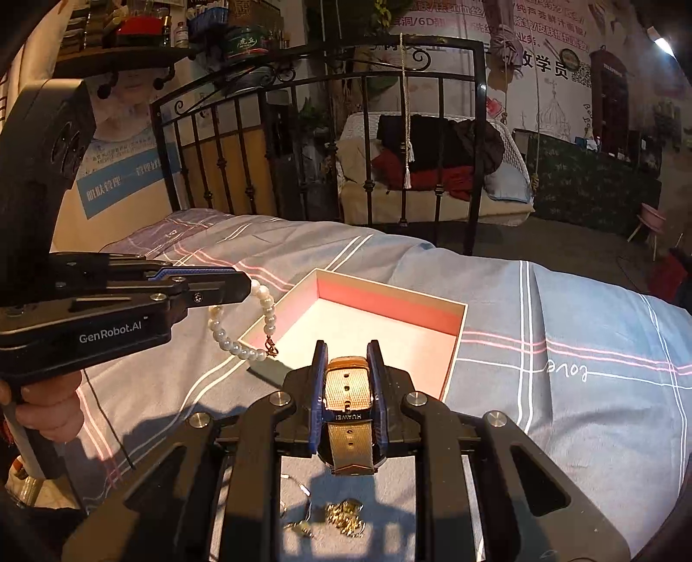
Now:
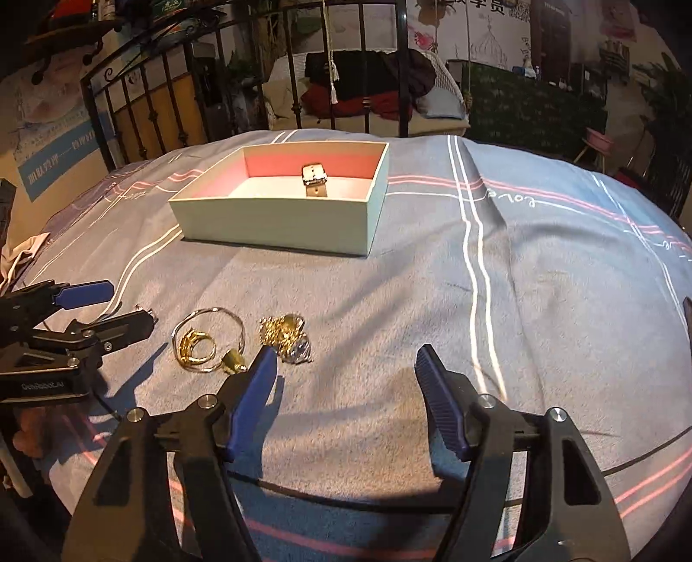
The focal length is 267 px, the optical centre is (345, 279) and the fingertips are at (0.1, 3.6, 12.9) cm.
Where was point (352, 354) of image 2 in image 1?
[395, 538]
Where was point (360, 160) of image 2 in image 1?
[437, 315]
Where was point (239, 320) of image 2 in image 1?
[307, 492]
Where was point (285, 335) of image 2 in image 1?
[347, 520]
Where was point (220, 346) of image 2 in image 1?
[289, 510]
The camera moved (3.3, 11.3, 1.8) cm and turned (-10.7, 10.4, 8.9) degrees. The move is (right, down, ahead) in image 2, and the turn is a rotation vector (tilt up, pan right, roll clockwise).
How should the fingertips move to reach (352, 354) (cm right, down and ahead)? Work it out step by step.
Same point in image 1: (395, 538)
Lens distortion: too large to triangulate
Depth by eye ≈ 13.7 cm
Right of the camera ≈ 0.4 cm
Down from the camera ≈ 4.0 cm
From the fingertips = (right, down, depth) - fingertips = (0.4, 4.0, 13.7) - (0.1, 3.6, 12.9) = (0.3, 0.4, 0.8) cm
Between the fingers? maybe
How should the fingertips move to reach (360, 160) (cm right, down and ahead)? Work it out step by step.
Same point in image 1: (437, 315)
Lens distortion: too large to triangulate
Depth by eye ≈ 29.5 cm
Right of the camera ≈ 1.8 cm
Down from the camera ≈ -14.1 cm
From the fingertips = (right, down, depth) - fingertips = (1.8, -14.1, 29.5) - (0.1, 3.6, 12.9) = (1.7, -17.7, 16.6) cm
Between the fingers? no
